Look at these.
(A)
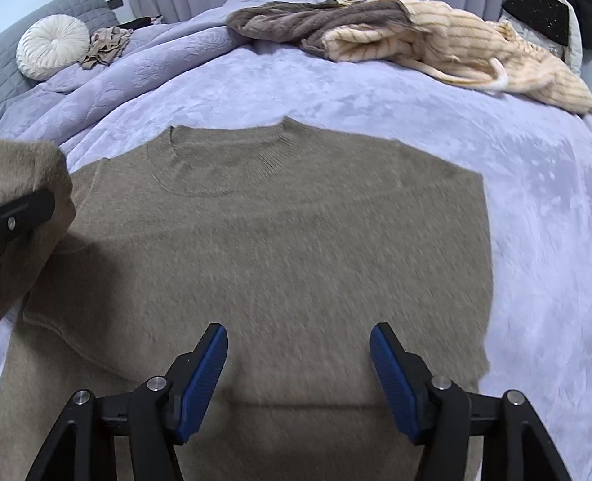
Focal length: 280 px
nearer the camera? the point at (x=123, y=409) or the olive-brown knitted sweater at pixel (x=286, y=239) point at (x=123, y=409)
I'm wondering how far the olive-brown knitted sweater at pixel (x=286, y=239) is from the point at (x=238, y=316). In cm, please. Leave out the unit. 6.1
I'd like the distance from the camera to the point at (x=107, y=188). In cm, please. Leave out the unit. 24.9
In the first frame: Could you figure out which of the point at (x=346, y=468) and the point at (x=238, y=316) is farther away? point at (x=238, y=316)
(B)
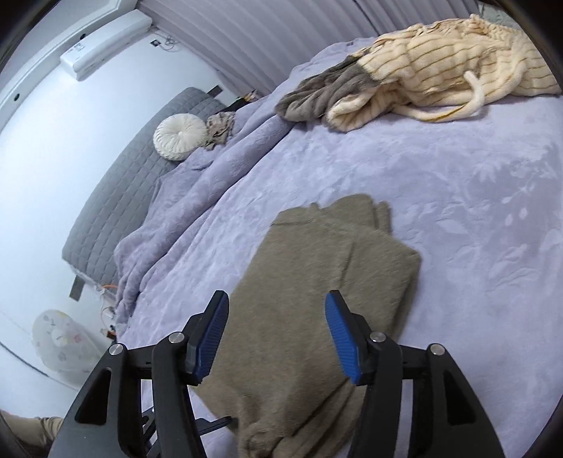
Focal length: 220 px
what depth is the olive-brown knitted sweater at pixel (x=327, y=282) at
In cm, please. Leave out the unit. 20.8
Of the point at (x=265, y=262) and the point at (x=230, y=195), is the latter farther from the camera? yep
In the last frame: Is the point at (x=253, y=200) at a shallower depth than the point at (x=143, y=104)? yep
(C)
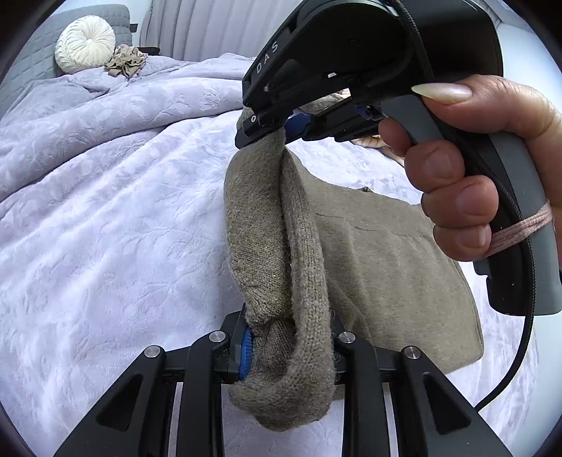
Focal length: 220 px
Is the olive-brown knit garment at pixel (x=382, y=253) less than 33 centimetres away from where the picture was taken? yep
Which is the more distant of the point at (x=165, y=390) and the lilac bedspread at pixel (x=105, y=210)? lilac bedspread at pixel (x=105, y=210)
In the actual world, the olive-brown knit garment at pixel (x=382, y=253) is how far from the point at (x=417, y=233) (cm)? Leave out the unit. 9.8
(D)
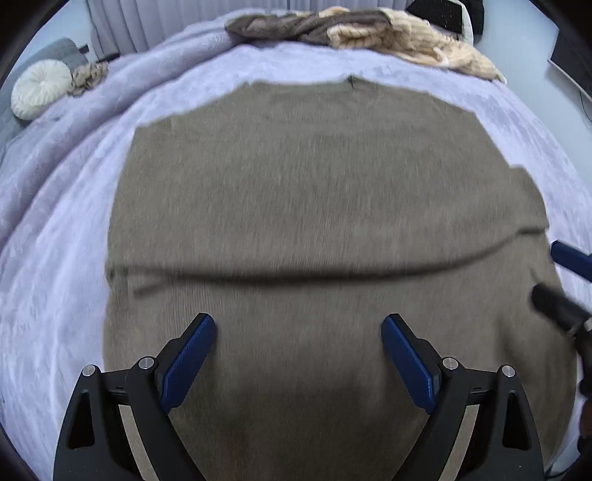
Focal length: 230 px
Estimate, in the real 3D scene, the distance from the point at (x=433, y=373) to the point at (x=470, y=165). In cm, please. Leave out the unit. 22.0
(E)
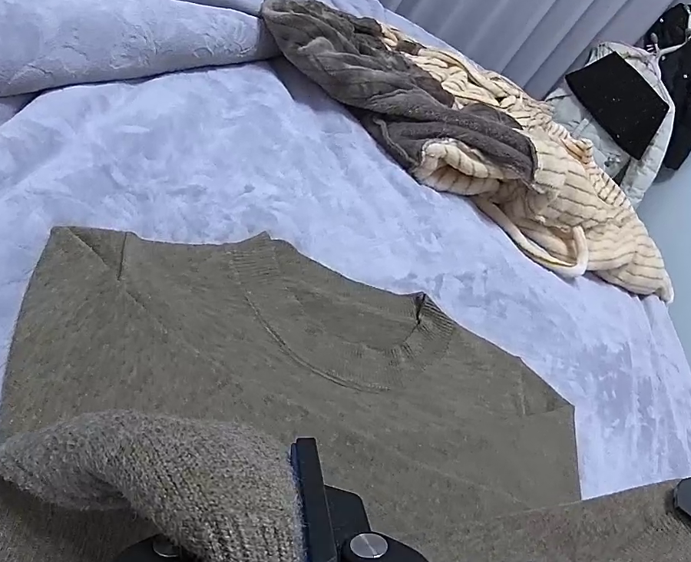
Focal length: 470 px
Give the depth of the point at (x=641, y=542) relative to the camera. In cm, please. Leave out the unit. 19.6
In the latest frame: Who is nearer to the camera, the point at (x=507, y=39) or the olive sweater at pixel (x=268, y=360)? olive sweater at pixel (x=268, y=360)
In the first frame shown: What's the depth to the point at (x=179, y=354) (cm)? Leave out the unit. 15.3
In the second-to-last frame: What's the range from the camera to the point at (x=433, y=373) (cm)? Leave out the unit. 6.2
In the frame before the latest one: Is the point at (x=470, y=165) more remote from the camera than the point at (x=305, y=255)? yep
